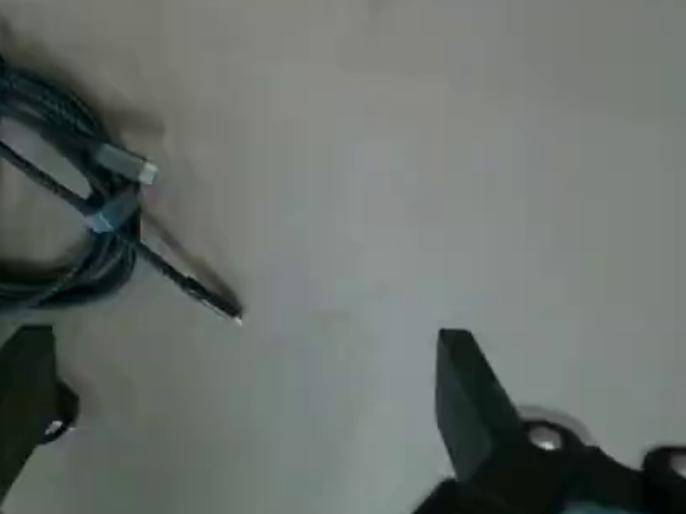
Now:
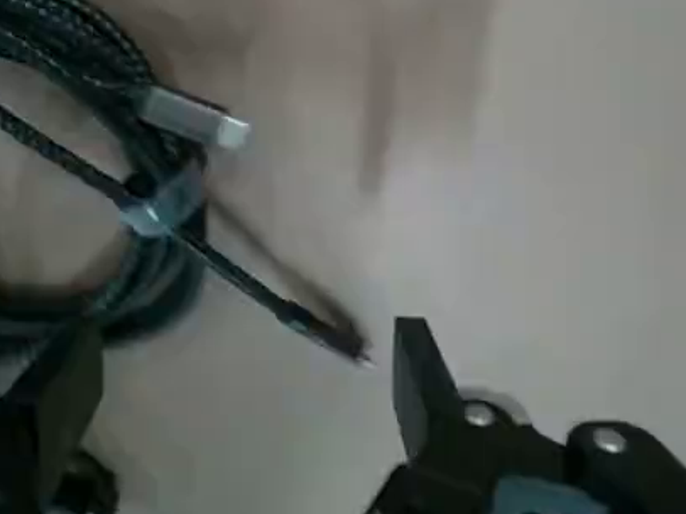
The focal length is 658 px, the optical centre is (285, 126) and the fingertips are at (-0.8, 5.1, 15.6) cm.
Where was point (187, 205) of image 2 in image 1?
[122, 215]
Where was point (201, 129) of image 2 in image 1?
[131, 170]
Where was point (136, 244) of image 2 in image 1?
[93, 238]
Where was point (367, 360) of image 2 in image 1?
[239, 319]
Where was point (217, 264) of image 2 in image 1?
[143, 252]
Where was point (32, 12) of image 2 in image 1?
[35, 98]
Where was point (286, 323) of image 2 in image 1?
[186, 292]
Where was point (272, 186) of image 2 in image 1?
[181, 202]
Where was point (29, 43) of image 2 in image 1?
[32, 116]
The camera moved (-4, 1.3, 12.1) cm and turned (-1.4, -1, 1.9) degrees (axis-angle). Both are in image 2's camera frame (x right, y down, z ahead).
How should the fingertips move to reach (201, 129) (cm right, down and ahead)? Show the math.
In image 1: (131, 170)
Lens distortion: small
Without the rotation = (131, 170) rotated by (1.4, 1, -1.9) degrees = (145, 159)
Parallax in x = 145 - 201 = -56 px
Pixels from centre = 145 - 285 = -140 px
Depth = (focal length * move right - pixels from centre * move ahead) / parallax = (658 * (-4) - (-140) * 12.1) / (-56) = (-2632 - (-1694)) / (-56) = -938 / (-56) = 16.8 cm
Right of the camera = (x - centre x) * depth / focal length = (201 - 285) * 16.8 / 658 = -2.1 cm
Down from the camera = (y - centre y) * depth / focal length = (129 - 126) * 16.8 / 658 = 0.1 cm
Offset = (right, down, depth) - fingertips = (-2.1, 0.1, 16.8) - (-0.8, 5.1, 15.6) = (-1.3, -5.0, 1.2) cm
Between the fingers? no
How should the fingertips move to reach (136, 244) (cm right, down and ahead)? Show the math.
In image 1: (93, 238)
Lens distortion: small
Without the rotation = (93, 238) rotated by (1.4, 1, -1.9) degrees = (110, 227)
Parallax in x = 110 - 136 = -26 px
Pixels from centre = 110 - 285 = -175 px
Depth = (focal length * move right - pixels from centre * move ahead) / parallax = (658 * (-4) - (-175) * 12.1) / (-26) = (-2632 - (-2117.5)) / (-26) = -514.5 / (-26) = 19.8 cm
Right of the camera = (x - centre x) * depth / focal length = (136 - 285) * 19.8 / 658 = -4.5 cm
Down from the camera = (y - centre y) * depth / focal length = (244 - 126) * 19.8 / 658 = 3.6 cm
Offset = (right, down, depth) - fingertips = (-4.5, 3.6, 19.8) - (-0.8, 5.1, 15.6) = (-3.7, -1.5, 4.2) cm
Between the fingers? no
